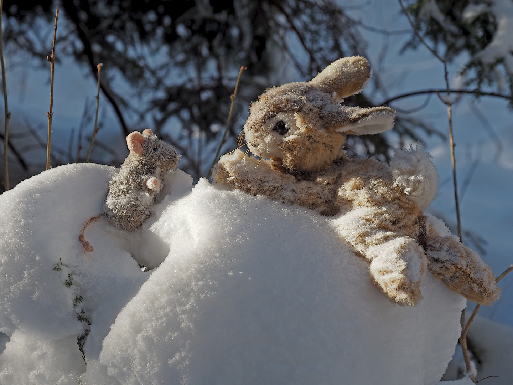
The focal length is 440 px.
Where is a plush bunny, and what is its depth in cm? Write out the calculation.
Location: (354, 184)
Edges: (260, 97), (488, 303)
Span in pixels = √((488 - 260)² + (303 - 97)²) = 307 px
Real span ≈ 24.1 cm
Depth = focal length × real span / span in pixels = 440 × 24.1 / 307 = 34.5 cm
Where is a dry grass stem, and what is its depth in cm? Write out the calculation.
Location: (51, 111)
Edges: (47, 168), (57, 8)
Span in pixels = √((57 - 47)² + (168 - 8)²) = 160 px
Real span ≈ 14.5 cm
Depth = focal length × real span / span in pixels = 440 × 14.5 / 160 = 39.9 cm
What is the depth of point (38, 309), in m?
0.313
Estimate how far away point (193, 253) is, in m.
0.311
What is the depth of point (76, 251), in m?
0.337
